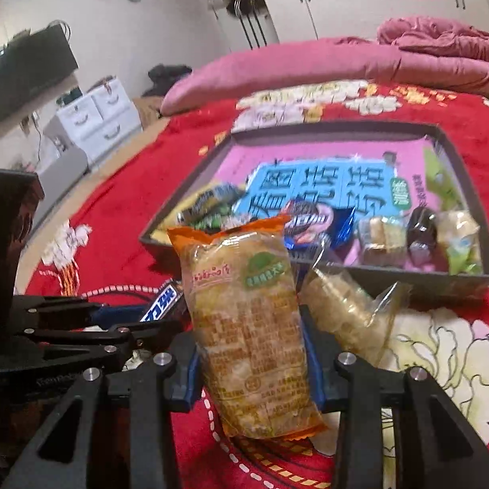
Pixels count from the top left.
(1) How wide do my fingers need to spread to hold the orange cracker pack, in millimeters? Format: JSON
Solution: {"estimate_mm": 38}
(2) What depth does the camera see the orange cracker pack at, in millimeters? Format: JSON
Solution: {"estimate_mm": 83}
